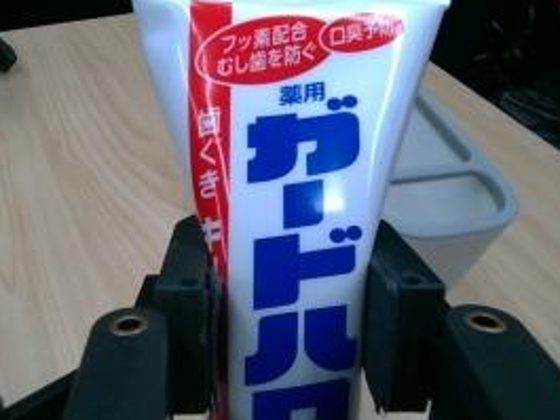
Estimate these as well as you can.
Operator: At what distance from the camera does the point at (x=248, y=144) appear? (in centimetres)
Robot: From the lens, the point at (x=248, y=144) is about 7.4 cm away.
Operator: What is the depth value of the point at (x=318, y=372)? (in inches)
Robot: The distance from the camera to the point at (x=318, y=372) is 3.3 in.
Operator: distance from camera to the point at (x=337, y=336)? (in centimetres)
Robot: The depth of the point at (x=337, y=336) is 8.4 cm.
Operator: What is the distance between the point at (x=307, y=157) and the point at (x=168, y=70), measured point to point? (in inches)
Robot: The 3D distance between the point at (x=307, y=157) and the point at (x=168, y=70) comes to 1.0 in.
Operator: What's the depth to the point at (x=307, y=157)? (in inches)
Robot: Relative to the camera, the point at (x=307, y=157) sits at a depth of 3.0 in.
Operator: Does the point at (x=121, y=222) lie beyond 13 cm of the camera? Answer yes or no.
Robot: Yes
